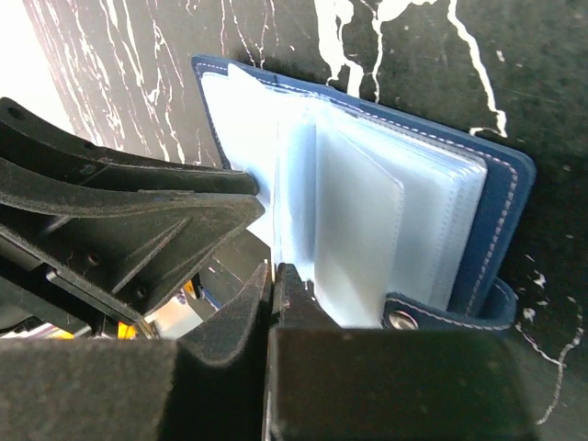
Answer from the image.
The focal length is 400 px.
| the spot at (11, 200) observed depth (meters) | 0.14 |
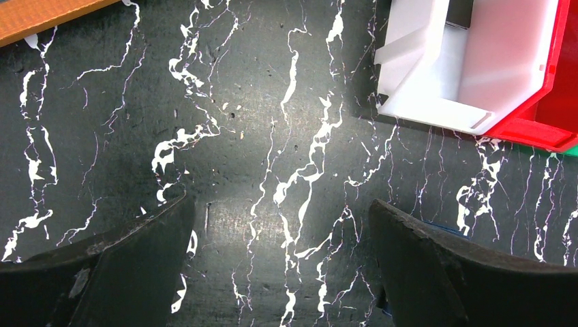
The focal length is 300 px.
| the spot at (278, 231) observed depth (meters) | 0.28 |
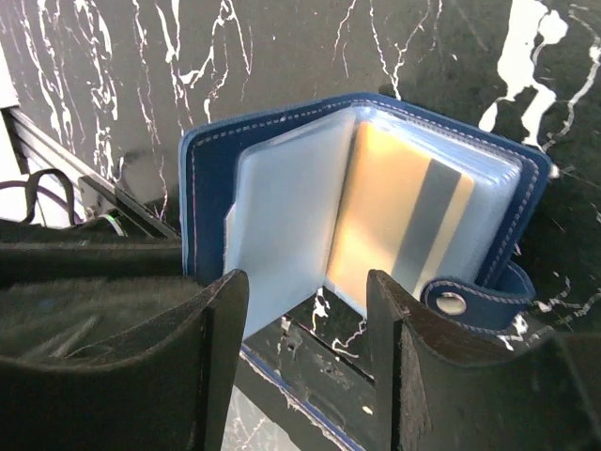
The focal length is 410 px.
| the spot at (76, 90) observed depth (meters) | 0.39 |
